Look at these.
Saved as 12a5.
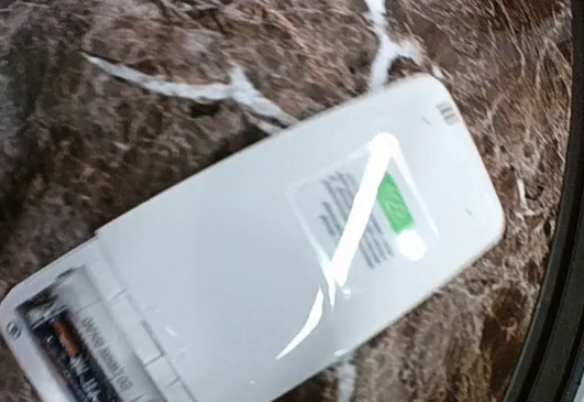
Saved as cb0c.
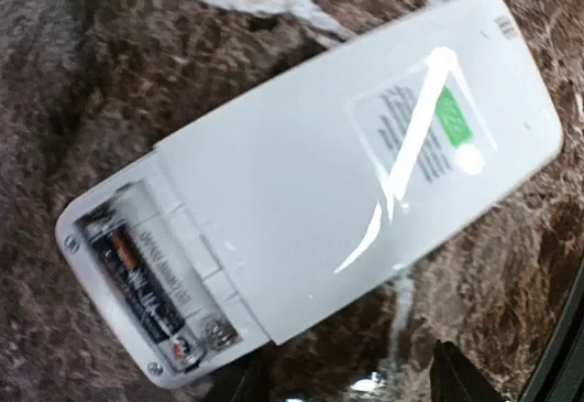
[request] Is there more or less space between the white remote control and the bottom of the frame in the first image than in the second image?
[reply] less
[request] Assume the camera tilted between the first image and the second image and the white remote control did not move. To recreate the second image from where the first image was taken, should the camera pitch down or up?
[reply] down
